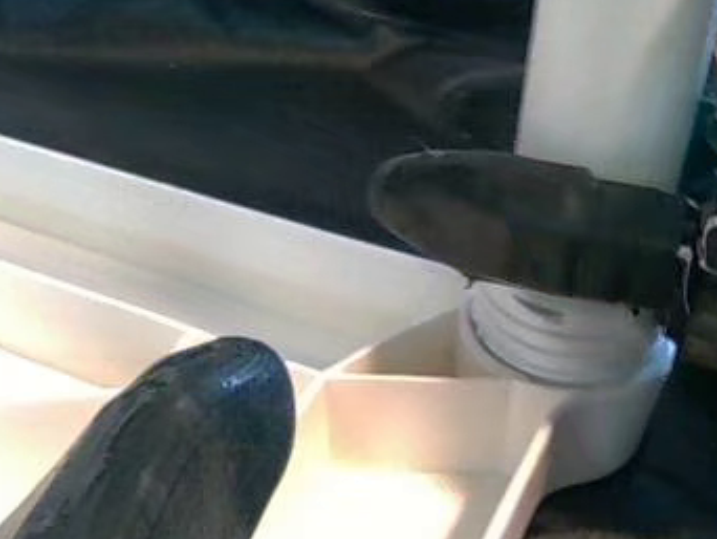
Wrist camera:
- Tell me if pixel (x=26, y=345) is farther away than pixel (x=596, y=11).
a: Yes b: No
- a
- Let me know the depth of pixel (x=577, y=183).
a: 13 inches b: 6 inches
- b
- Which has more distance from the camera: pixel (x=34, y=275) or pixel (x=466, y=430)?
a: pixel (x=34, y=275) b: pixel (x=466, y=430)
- a
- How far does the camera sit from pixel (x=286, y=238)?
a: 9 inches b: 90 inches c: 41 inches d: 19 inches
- a
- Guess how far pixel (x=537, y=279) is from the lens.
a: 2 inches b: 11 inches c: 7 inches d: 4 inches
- c
